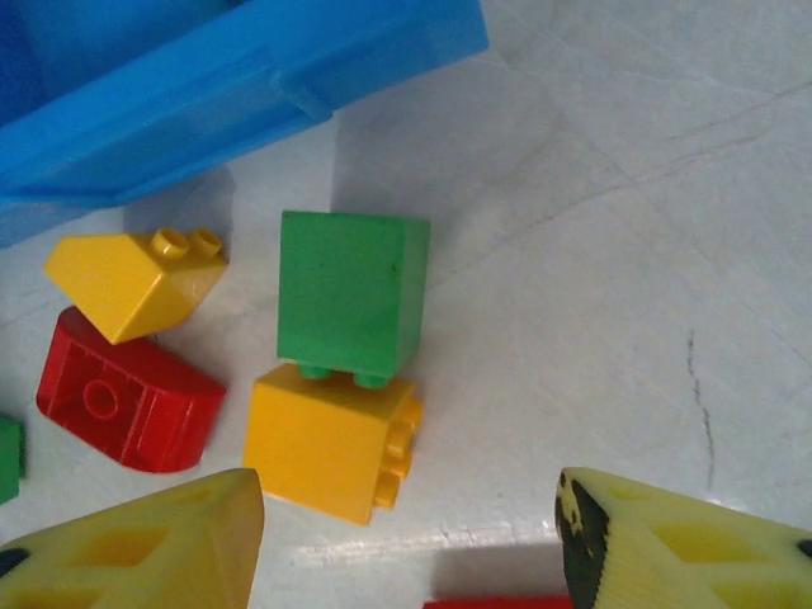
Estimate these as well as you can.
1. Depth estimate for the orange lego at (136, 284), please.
0.136 metres
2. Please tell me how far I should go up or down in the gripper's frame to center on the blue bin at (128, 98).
0.066 metres up
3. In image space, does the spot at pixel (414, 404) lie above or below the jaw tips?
above
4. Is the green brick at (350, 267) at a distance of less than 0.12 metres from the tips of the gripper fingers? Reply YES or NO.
YES
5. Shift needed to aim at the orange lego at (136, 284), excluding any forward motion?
0.074 metres left; 0.018 metres up
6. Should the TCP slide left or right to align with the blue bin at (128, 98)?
left
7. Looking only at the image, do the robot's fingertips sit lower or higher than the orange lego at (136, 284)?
lower
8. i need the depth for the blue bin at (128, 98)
0.101 metres
